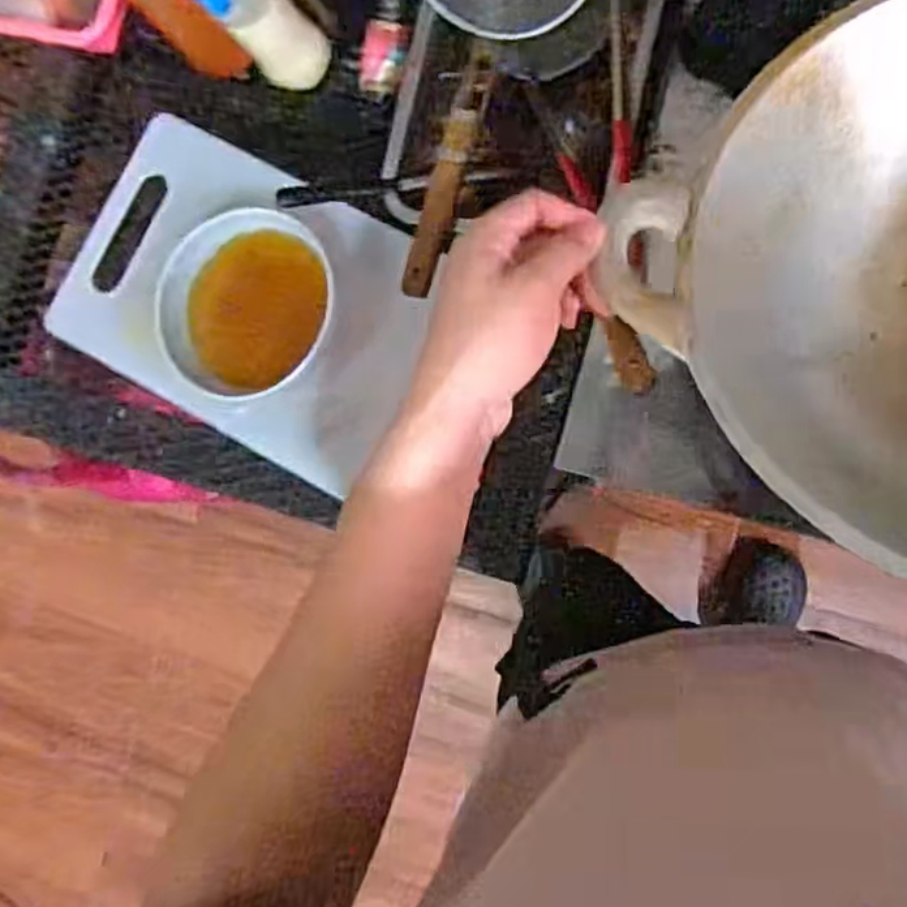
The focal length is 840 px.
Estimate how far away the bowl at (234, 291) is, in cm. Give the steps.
Edges: (245, 208), (245, 397)
Real span ≈ 17.5 cm
Span in the image = 397 - 208 = 189 px
Distance from the camera = focal length × real span / span in the image = 840 × 17.5 / 189 = 77.8 cm
